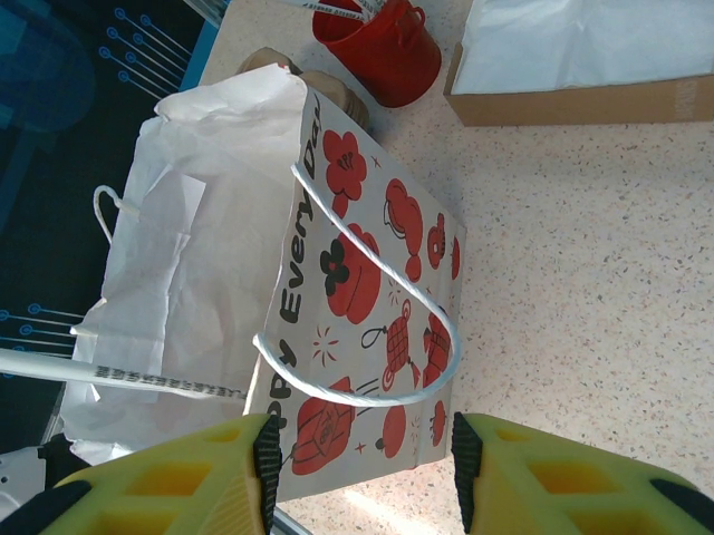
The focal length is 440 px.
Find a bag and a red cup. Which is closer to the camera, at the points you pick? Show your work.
Bag: at (216, 223), depth ≈ 32.0 cm
Red cup: at (391, 52), depth ≈ 43.5 cm
Comparison: 32.0 < 43.5
Answer: bag
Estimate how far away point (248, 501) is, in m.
0.072
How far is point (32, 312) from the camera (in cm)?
72.3
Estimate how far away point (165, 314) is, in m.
0.289
